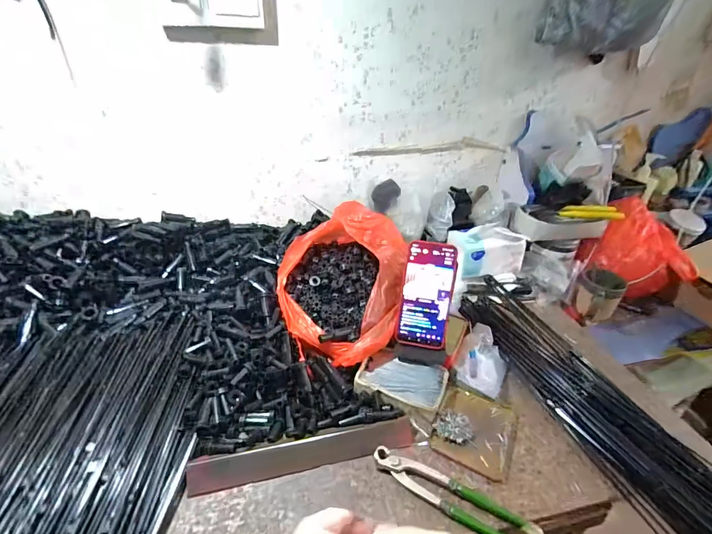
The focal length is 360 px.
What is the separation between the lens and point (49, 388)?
0.486m

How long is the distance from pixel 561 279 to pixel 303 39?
70.6cm

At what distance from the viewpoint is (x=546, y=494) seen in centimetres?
44.9

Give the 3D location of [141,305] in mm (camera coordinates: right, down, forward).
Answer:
(-398, 71, 661)

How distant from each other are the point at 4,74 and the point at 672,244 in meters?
1.294

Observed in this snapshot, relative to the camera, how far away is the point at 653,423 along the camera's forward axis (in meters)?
0.506

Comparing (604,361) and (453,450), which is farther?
(604,361)

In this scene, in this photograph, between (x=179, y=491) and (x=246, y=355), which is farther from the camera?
(x=246, y=355)

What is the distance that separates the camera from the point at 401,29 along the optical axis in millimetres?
695

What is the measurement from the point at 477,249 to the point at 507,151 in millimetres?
306

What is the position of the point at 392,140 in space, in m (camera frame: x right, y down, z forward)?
(0.083, -0.292, 0.818)

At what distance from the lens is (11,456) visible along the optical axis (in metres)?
0.416

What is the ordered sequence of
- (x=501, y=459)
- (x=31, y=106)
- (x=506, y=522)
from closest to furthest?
(x=506, y=522) → (x=501, y=459) → (x=31, y=106)

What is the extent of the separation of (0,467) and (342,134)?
2.438ft

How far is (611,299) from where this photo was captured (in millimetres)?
750

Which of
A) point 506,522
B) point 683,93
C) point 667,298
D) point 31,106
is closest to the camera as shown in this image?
point 506,522

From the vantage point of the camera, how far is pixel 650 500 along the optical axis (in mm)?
436

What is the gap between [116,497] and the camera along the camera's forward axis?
0.393 meters

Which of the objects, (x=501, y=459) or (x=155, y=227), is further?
(x=155, y=227)

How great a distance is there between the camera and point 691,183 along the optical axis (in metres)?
1.044

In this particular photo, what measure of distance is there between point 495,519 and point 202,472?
1.172 feet

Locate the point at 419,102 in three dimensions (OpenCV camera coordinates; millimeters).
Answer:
(140, -362, 785)

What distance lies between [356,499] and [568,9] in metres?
0.919
